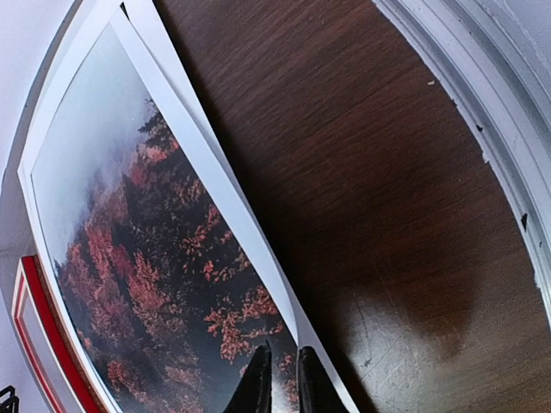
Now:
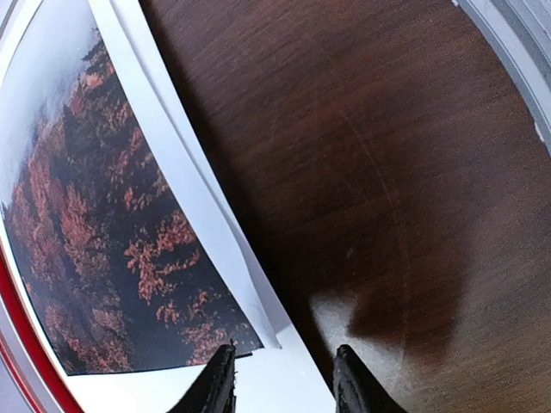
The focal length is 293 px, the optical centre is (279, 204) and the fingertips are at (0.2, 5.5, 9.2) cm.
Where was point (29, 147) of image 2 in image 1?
[85, 211]
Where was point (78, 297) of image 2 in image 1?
[149, 355]
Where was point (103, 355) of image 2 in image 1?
[175, 407]
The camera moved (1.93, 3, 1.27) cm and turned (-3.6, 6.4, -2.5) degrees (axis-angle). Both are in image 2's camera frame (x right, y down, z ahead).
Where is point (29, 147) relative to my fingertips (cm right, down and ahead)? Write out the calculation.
Match in image 1: (85, 211)
Lens distortion: too large to triangulate
Depth by eye ~ 16.9 cm
Right of the camera ~ -19.8 cm
Down from the camera ~ -4.5 cm
Offset = (right, down, depth) - fingertips = (-19.8, -4.5, 16.9) - (0.2, 5.5, 9.2) = (-20.0, -10.0, 7.7) cm
Between the fingers? no
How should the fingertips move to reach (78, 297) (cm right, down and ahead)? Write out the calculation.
Match in image 1: (149, 355)
Lens distortion: too large to triangulate
Depth by eye ~ 16.3 cm
Right of the camera ~ -14.0 cm
Down from the camera ~ 6.4 cm
Offset = (right, down, depth) - fingertips = (-14.0, 6.4, 16.3) - (0.2, 5.5, 9.2) = (-14.2, 0.9, 7.1) cm
Between the fingers? no
